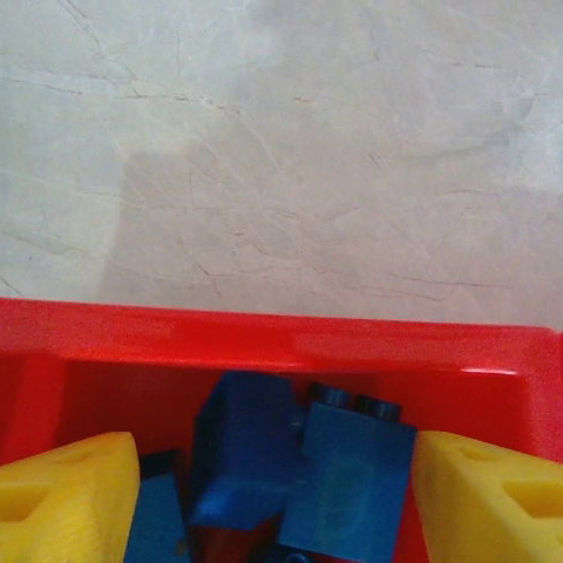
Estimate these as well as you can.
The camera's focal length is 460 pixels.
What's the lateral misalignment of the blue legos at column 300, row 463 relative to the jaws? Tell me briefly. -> 0.7 centimeters right or so.
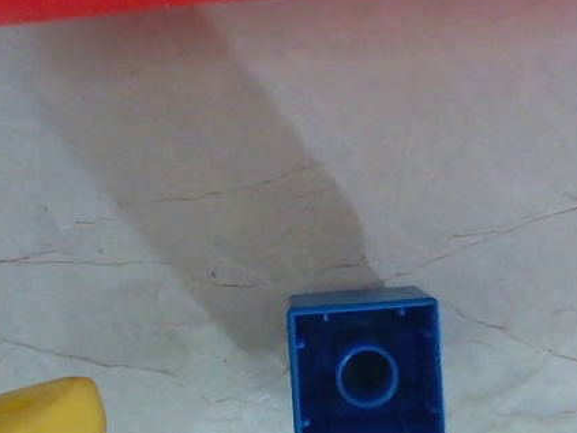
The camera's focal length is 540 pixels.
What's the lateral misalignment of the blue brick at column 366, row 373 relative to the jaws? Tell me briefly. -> 0.3 centimeters right or so.
